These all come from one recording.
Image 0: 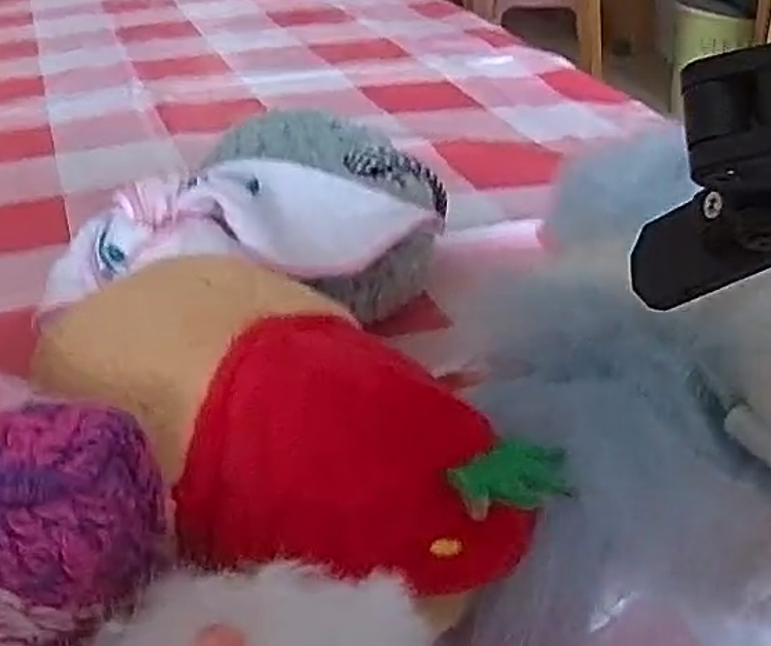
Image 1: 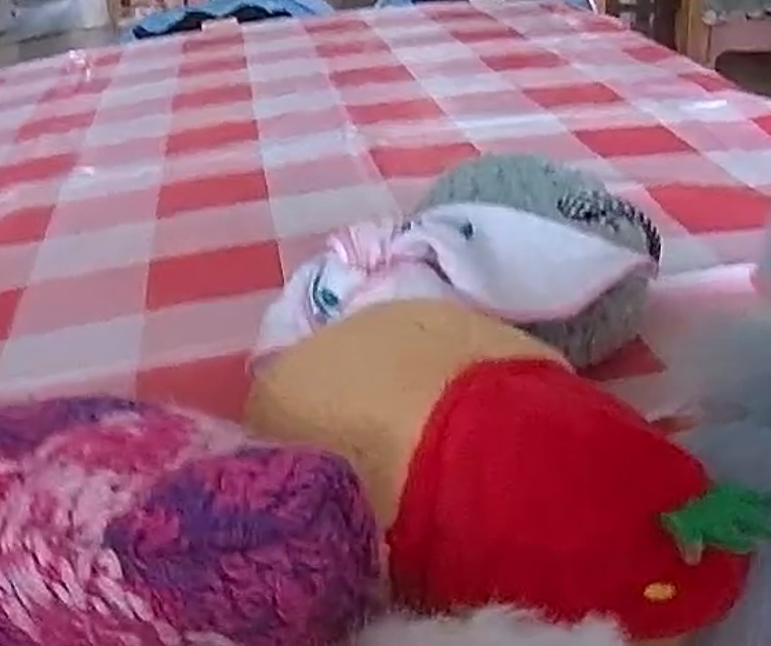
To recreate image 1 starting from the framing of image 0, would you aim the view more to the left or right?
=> left
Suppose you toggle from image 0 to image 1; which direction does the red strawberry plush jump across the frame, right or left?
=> right
